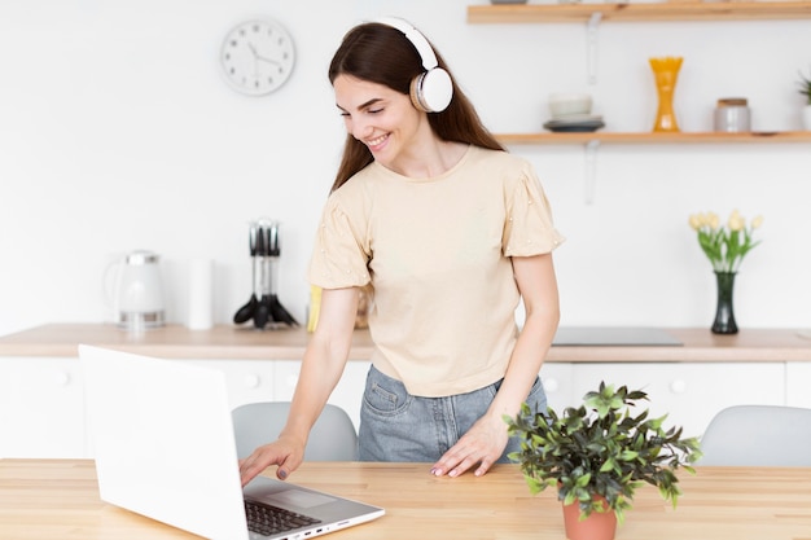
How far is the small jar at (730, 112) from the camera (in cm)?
339.8
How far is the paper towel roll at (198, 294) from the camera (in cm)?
353.3
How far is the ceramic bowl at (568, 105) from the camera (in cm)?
338.9
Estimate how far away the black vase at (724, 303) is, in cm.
339.8
